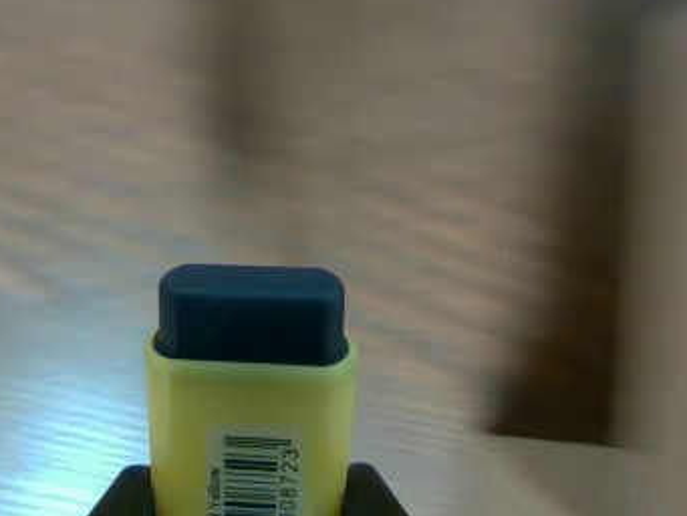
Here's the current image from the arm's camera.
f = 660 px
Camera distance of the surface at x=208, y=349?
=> around 7.5 centimeters
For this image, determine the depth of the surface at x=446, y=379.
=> around 26.1 centimeters
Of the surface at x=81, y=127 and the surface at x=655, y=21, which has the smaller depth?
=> the surface at x=81, y=127
